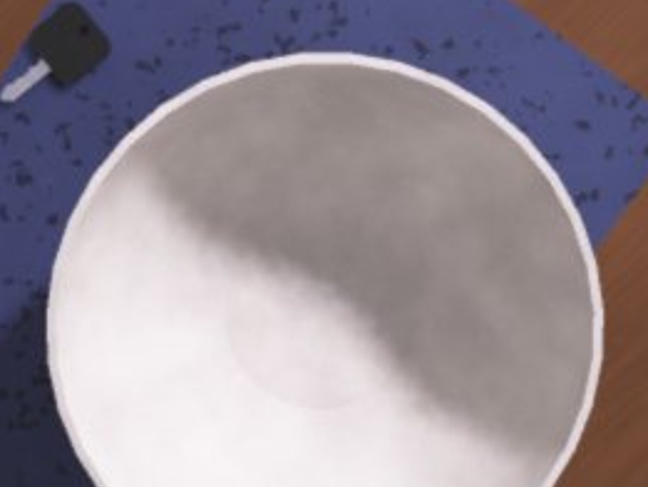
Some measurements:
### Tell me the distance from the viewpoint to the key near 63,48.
I'd say 16.5 inches.

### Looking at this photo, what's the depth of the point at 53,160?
I'd estimate 16.7 inches.

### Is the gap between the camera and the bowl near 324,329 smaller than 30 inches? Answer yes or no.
yes

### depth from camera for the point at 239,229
The point at 239,229 sits about 16.7 inches away.

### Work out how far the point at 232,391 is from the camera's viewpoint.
Roughly 16.8 inches.

